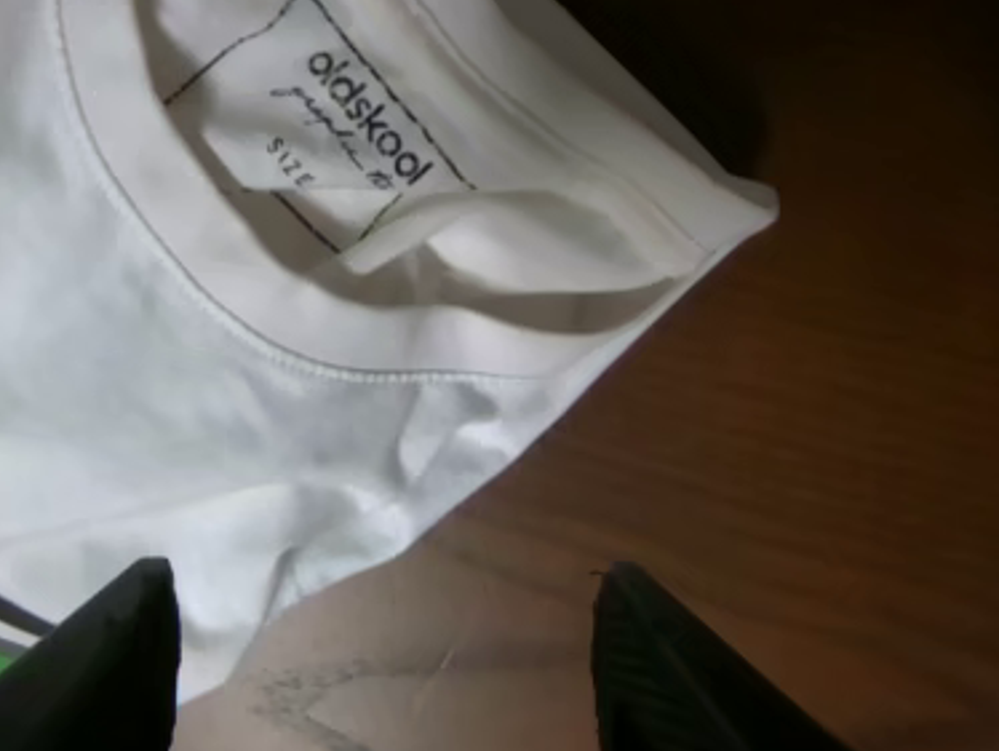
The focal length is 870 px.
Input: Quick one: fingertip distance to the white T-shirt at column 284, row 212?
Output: about 9.4 centimeters
